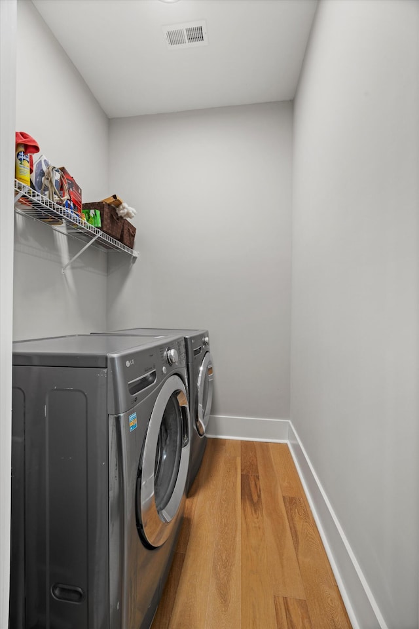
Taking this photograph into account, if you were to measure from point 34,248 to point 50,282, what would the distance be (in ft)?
0.69

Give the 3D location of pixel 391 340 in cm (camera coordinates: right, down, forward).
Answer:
(45, 6, 73)

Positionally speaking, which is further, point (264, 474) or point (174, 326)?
point (174, 326)

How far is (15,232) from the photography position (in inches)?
55.6

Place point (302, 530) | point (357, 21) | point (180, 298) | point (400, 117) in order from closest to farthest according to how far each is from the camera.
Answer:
point (400, 117), point (357, 21), point (302, 530), point (180, 298)

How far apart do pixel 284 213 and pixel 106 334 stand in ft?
5.27

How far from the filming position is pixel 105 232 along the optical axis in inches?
75.1

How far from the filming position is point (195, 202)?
2371 millimetres

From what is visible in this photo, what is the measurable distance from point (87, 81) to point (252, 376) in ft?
8.05

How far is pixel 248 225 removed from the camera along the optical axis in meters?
2.32

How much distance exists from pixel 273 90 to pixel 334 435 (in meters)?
2.34

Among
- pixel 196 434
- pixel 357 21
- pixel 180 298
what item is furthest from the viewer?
pixel 180 298

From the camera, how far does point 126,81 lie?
6.82 ft

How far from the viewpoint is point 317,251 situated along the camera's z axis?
4.83 ft

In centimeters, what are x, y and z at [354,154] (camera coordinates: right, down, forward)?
(48, -53, 99)

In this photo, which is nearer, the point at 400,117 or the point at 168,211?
the point at 400,117

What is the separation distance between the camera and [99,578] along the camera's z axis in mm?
719

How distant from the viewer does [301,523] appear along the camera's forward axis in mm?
1393

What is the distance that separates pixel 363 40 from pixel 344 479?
1.43 m

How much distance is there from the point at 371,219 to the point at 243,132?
1.87m

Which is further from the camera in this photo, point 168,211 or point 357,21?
point 168,211

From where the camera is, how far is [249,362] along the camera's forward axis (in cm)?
233

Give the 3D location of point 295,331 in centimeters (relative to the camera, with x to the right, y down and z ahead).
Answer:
(61, 12, 209)
